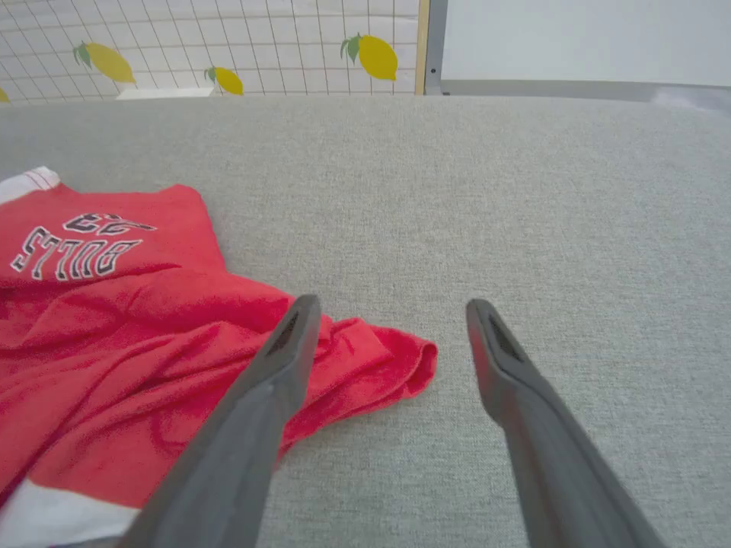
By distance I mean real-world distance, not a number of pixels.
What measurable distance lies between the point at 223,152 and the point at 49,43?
33.35 inches

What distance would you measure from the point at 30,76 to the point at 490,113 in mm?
1066

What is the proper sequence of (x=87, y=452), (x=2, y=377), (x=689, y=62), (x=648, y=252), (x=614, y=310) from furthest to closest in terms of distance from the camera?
(x=689, y=62) → (x=648, y=252) → (x=614, y=310) → (x=2, y=377) → (x=87, y=452)

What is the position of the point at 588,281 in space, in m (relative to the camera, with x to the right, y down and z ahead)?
(0.126, 0.005, 0.208)

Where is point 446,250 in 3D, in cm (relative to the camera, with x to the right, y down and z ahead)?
(4.9, -1.4, 22.3)

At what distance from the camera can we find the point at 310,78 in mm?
823

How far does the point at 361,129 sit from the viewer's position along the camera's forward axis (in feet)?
1.03

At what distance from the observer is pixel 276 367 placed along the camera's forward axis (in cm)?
8.2

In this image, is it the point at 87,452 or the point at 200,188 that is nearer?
the point at 87,452

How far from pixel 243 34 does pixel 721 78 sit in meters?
1.20

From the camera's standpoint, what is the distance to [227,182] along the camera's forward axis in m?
0.27

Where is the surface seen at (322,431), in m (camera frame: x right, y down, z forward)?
(-0.018, 0.069, 0.166)

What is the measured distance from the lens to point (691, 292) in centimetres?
20.3

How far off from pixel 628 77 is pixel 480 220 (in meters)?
1.05

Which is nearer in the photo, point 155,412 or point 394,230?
point 155,412

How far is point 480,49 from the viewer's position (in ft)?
2.99

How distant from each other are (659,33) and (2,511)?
1293 mm

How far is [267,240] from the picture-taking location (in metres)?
0.23

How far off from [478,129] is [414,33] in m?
0.56

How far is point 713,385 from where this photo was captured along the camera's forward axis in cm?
17.2

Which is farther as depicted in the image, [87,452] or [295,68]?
[295,68]

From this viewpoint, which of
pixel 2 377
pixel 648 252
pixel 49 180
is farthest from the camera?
pixel 49 180

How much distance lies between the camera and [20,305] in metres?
0.19
